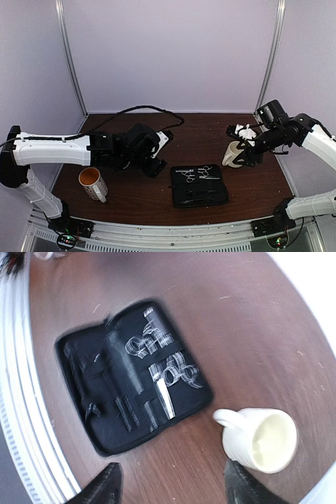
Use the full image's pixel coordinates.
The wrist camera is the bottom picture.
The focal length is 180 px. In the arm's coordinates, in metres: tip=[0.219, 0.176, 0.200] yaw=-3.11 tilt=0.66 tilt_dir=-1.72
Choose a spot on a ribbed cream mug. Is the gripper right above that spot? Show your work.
Ribbed cream mug: at (265, 441)
Where the gripper would land: (157, 438)
Gap right in the image: about 0.174 m
Gap up in the image: about -0.016 m
Image right, in the arm's axes = (cos(yaw), sin(yaw)) = (cos(-3.11), sin(-3.11)) = (-1.000, -0.032)
Image up, in the arm's axes = (-sin(yaw), cos(yaw)) = (0.032, -1.000)
Move = gap right * image right + gap up * image up = 0.174 * (-1.000, -0.032) + (-0.016) * (0.032, -1.000) = (-0.175, 0.010) m
Target = tip + move = (0.219, 0.176) + (-0.175, 0.010) = (0.044, 0.186) m
Distance to move = sqrt((-0.175)^2 + 0.010^2) = 0.175 m
Lined up (within 0.02 m)? 0.175 >= 0.02, so no
